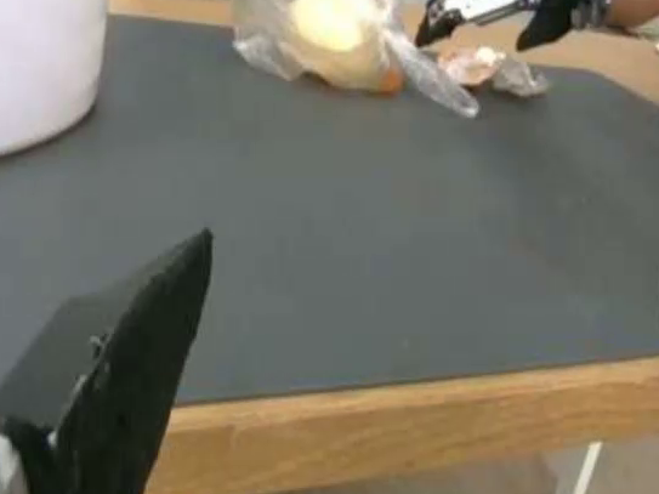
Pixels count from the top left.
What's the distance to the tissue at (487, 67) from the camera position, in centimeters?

46.1 centimeters

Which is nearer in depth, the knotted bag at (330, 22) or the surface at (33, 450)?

The surface at (33, 450)

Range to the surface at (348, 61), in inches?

15.6 inches

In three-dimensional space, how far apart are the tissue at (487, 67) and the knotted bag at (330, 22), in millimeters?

140 millimeters

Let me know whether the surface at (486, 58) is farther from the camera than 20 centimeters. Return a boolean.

True

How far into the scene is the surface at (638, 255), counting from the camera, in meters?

0.271 meters

